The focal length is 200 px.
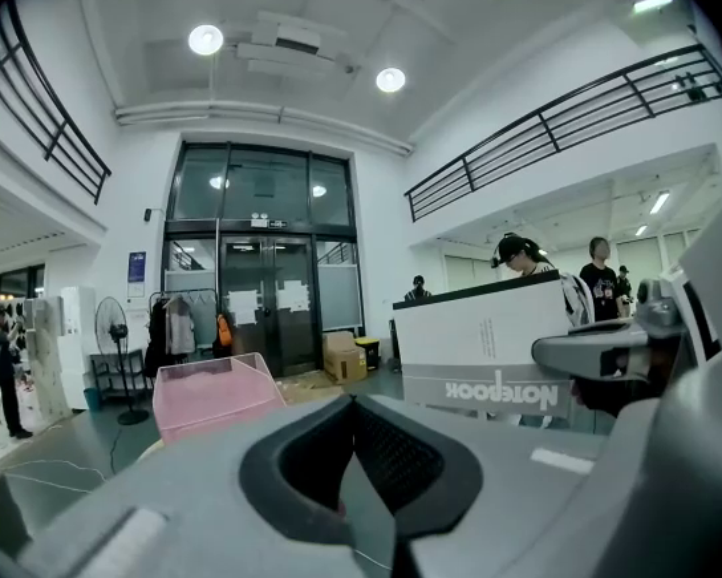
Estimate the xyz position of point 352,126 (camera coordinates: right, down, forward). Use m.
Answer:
(-0.136, -3.384, 3.532)

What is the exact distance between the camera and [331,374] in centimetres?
295.7

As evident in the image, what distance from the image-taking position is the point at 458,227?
11.645 ft

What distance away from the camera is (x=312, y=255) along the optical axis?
11.644 feet

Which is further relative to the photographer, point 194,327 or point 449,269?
point 449,269

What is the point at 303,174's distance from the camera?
12.130 ft

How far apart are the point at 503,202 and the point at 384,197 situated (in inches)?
92.86

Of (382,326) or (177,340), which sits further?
(382,326)

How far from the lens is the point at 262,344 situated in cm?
296.1

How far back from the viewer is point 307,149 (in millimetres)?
3683

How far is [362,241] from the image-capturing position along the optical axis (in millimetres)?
3813

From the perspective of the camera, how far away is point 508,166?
8.335 feet

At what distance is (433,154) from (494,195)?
176.6 centimetres

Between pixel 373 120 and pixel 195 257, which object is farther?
pixel 373 120

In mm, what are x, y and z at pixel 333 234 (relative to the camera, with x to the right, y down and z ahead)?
(-521, -1062, 3781)

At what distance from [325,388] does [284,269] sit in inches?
81.36

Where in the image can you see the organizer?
(206,393)

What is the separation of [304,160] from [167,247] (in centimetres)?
311.9
